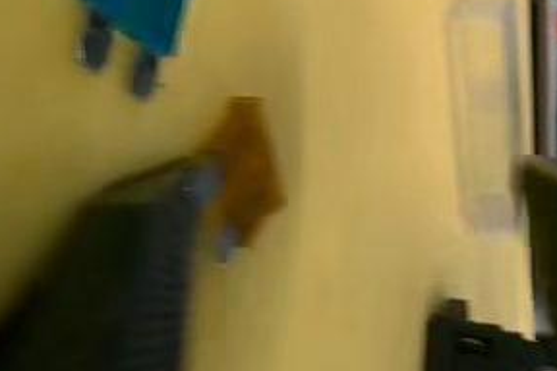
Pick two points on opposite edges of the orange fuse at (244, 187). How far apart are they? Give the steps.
Physical span ≈ 2.1 cm
Opposite edges: (225, 109), (256, 236)
Span in the image = sqrt((256 - 225)^2 + (236 - 109)^2) = 131 px
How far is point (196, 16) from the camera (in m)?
0.106
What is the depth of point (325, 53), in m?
0.155
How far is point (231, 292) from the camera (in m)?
0.110
